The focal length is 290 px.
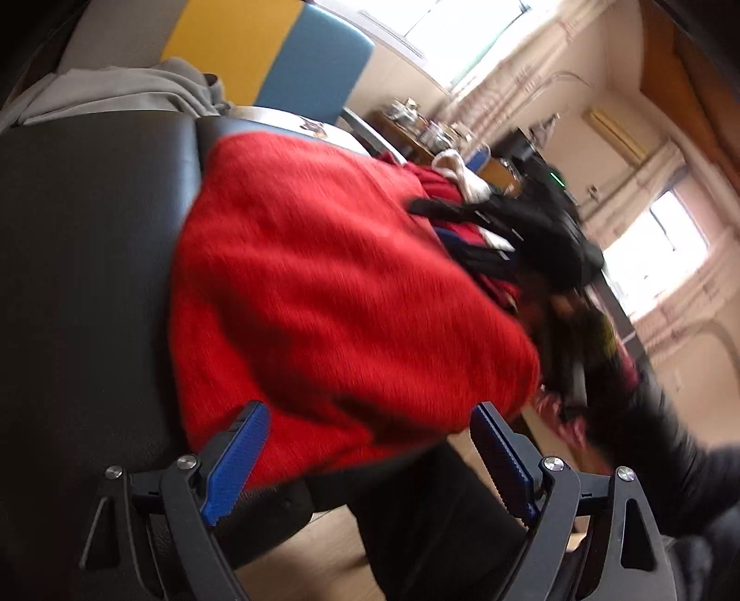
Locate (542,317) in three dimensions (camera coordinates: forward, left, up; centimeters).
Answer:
(21.4, -15.1, 0.4)

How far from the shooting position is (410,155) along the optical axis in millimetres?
1240

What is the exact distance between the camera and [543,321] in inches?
8.44

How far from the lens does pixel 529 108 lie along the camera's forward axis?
1.49 m

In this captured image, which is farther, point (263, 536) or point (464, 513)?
point (464, 513)

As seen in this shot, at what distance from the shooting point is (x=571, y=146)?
187.0 centimetres

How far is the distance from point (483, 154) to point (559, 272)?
2000mm

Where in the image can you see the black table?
(83, 277)

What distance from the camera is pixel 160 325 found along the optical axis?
145mm

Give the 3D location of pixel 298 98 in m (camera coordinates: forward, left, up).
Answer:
(0.774, 0.254, 0.810)

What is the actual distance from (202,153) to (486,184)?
0.66 metres

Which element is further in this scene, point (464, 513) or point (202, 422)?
point (464, 513)

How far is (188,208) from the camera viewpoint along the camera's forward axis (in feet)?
0.69

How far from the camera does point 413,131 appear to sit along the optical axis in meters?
1.25

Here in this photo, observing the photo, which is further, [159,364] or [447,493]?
[447,493]

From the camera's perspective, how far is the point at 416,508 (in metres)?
0.24

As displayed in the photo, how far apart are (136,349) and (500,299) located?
0.49m

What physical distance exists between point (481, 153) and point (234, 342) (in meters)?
2.15
